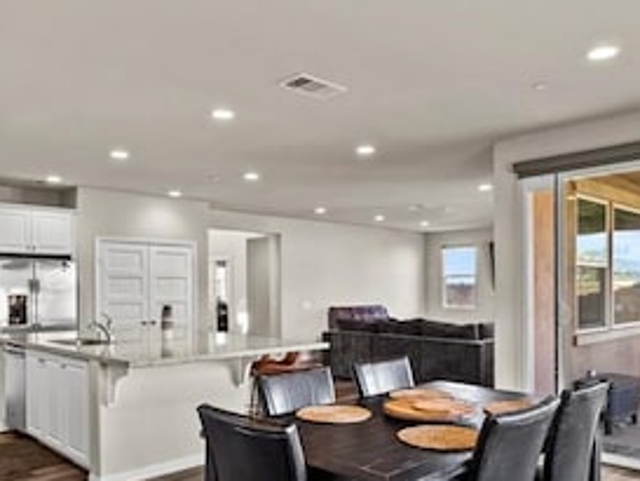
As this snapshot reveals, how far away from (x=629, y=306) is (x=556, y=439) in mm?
3435

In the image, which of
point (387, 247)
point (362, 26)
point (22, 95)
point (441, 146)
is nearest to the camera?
point (362, 26)

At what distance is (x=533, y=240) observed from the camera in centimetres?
501

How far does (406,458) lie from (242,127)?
129 inches

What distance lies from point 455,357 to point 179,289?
3.72 metres

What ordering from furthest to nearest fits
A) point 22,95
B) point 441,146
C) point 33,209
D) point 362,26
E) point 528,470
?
point 33,209 → point 441,146 → point 22,95 → point 362,26 → point 528,470

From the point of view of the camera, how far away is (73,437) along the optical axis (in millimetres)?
4436

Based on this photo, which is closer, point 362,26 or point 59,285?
point 362,26

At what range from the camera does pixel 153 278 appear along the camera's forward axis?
27.0 feet

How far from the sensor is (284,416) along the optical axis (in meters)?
2.88

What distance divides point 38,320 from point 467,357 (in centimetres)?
478

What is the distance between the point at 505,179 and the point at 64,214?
16.4 feet

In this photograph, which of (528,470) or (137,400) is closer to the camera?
(528,470)

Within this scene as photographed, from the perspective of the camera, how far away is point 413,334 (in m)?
7.67

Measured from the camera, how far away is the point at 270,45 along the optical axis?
129 inches

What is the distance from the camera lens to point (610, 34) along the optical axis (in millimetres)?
3077

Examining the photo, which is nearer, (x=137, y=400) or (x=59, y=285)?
(x=137, y=400)

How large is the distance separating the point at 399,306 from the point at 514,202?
7.56 meters

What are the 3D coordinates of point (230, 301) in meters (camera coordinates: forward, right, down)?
(12.38, -1.72, 1.21)

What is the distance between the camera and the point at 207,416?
218 cm

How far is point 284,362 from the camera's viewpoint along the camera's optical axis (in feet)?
17.8

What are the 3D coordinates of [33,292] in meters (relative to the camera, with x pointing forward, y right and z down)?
(7.06, -3.14, 0.59)

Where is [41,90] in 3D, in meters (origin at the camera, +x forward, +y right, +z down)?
(4.01, -1.70, -0.90)
